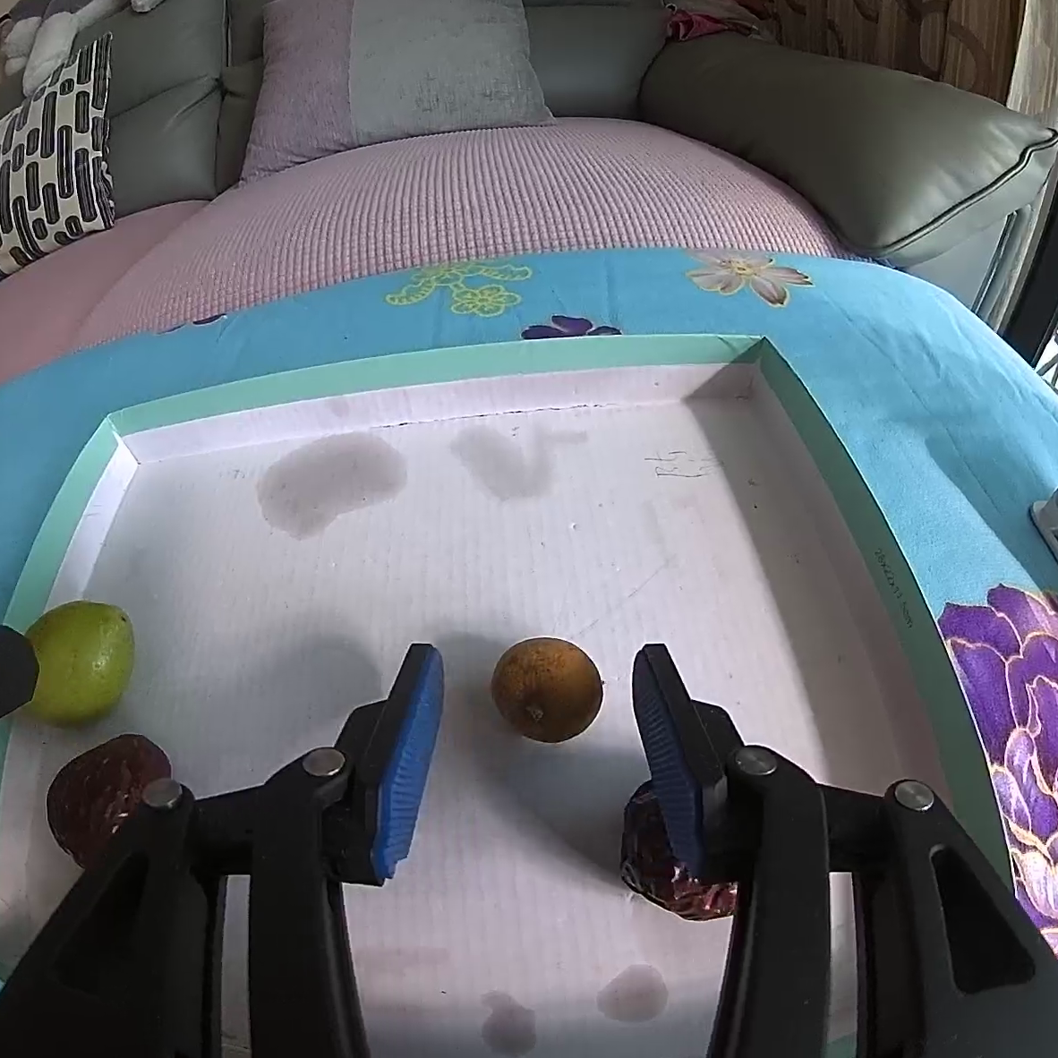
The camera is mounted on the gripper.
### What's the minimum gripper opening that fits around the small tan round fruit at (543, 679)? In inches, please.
My estimate is 1.0 in.

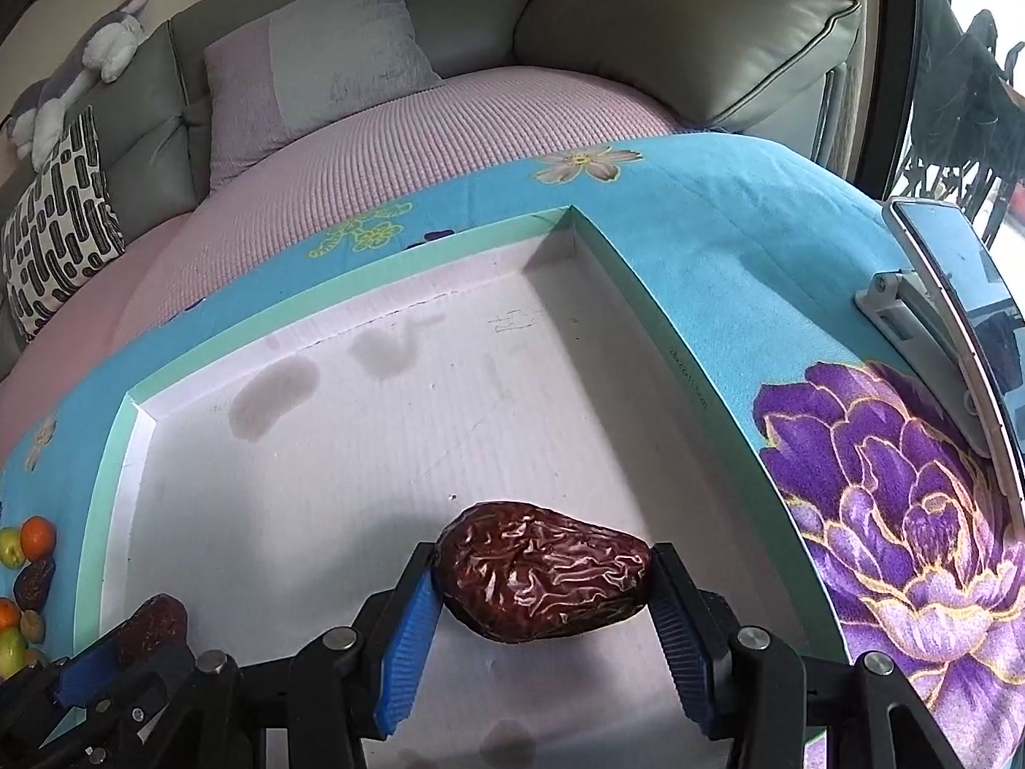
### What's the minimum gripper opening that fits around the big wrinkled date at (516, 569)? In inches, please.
My estimate is 1.3 in.

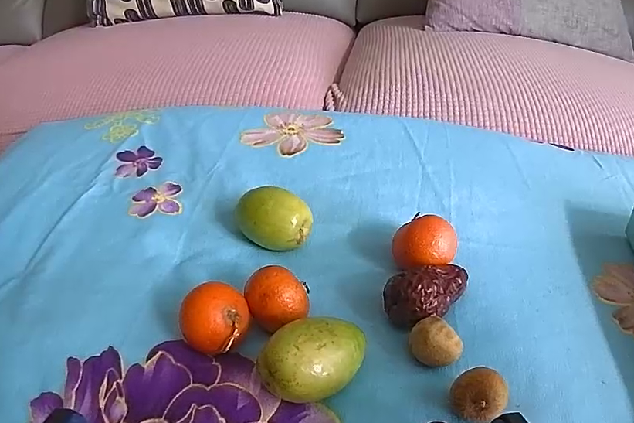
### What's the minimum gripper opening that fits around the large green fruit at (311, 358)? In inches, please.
My estimate is 1.8 in.

